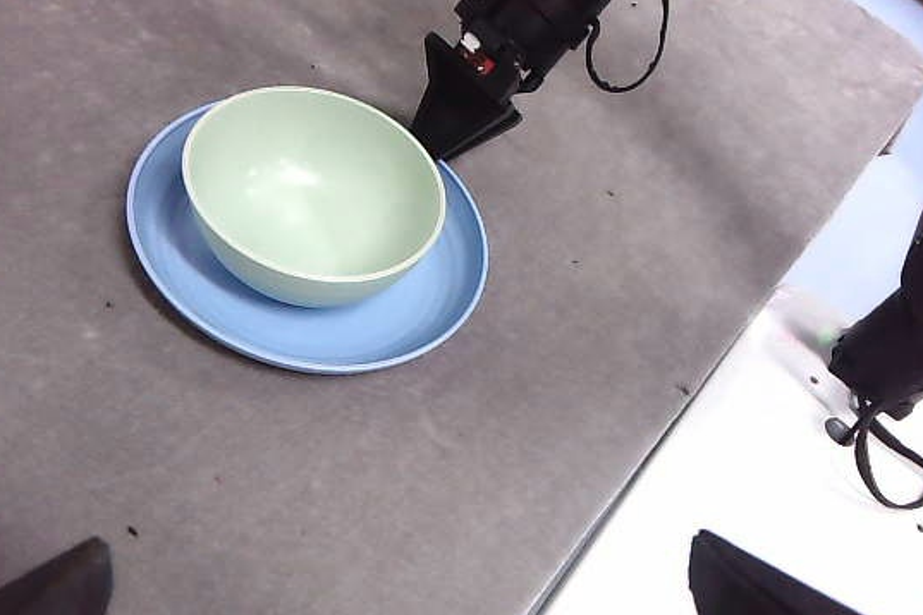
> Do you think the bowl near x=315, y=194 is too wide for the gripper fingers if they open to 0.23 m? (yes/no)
no
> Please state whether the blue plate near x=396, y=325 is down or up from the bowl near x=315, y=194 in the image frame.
down
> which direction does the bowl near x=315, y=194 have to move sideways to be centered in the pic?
right
